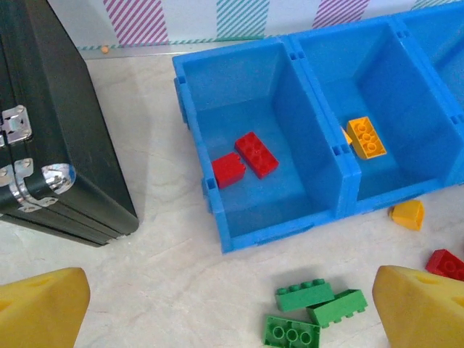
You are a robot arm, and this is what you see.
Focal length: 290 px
Is the horizontal gap from the black case seen at (63,188) to the right edge bigger than half the image width?
=> Yes.
If each half of the frame held a separate inventory, which half's inventory, left or right, would be missing the black case seen at (63,188)?
=> Right.
Were the green lego seen at (313,293) exchanged with an item placed at the very middle of the picture, in which direction, left or right, would the item be carried?
=> Right.
If this photo were cut into a left photo and a right photo, which one, right or left, would the green lego seen at (313,293) mostly be missing from?
=> Left.
